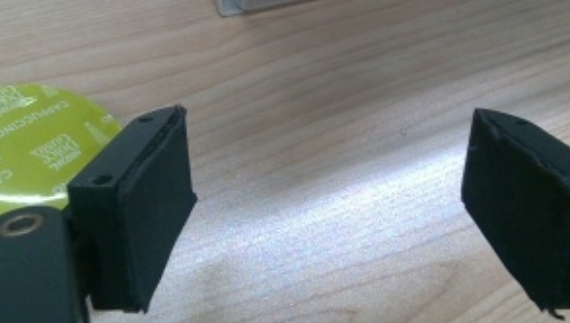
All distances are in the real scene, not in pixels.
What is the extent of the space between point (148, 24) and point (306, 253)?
125mm

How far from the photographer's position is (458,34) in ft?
0.65

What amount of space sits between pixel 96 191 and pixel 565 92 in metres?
0.20

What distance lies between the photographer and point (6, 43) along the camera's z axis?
18.1 cm

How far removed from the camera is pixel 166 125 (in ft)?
0.28

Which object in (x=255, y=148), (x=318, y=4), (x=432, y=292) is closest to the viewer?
(x=432, y=292)

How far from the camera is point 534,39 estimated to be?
0.20 meters

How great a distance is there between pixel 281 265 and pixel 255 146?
0.05 m

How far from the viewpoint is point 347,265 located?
0.469 feet

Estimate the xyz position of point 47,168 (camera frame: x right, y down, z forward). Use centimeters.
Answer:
(-6.5, 0.2, 11.8)

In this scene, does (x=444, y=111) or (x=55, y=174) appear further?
(x=444, y=111)

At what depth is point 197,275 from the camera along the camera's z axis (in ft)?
0.46

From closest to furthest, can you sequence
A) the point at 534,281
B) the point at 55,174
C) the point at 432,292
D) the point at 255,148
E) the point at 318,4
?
1. the point at 534,281
2. the point at 55,174
3. the point at 432,292
4. the point at 255,148
5. the point at 318,4

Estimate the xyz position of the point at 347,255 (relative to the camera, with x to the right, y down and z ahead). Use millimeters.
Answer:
(21, 32, 145)

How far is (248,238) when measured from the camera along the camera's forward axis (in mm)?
146

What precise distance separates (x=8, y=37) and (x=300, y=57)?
12.6 cm

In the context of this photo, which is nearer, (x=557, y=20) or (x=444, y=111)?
(x=444, y=111)

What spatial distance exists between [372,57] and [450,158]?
58 millimetres

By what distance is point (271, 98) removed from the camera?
0.17m

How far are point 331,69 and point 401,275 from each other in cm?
9.1

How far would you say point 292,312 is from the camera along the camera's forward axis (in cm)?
13.5

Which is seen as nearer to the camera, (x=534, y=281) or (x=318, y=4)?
(x=534, y=281)

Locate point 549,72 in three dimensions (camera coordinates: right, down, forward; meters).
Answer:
(0.124, -0.041, 0.190)
